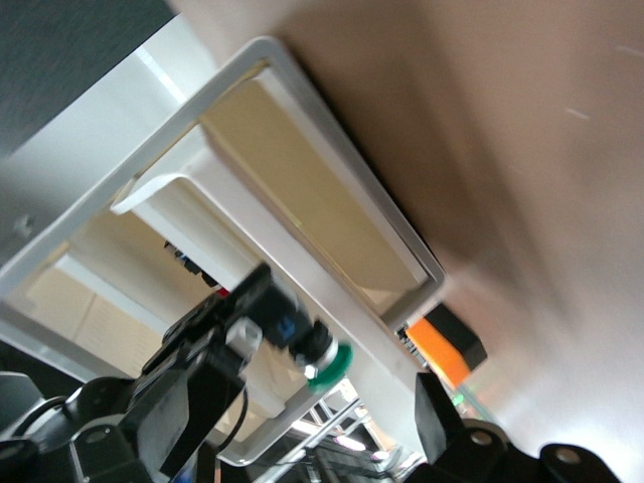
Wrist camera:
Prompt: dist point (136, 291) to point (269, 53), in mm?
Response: 211 millimeters or so.

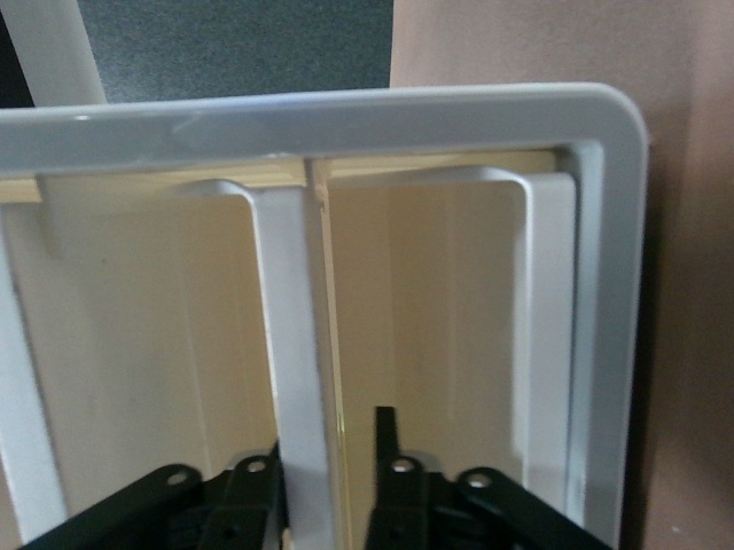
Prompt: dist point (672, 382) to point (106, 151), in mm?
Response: 139 millimeters or so.

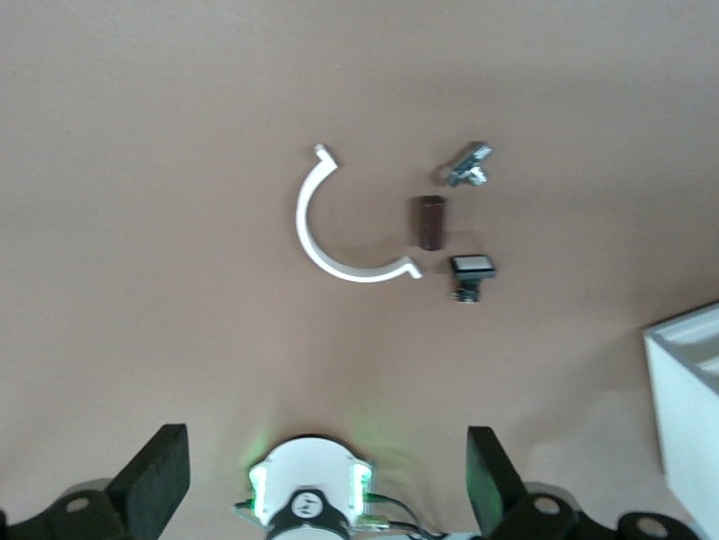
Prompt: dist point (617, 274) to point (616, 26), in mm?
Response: 305 millimeters or so.

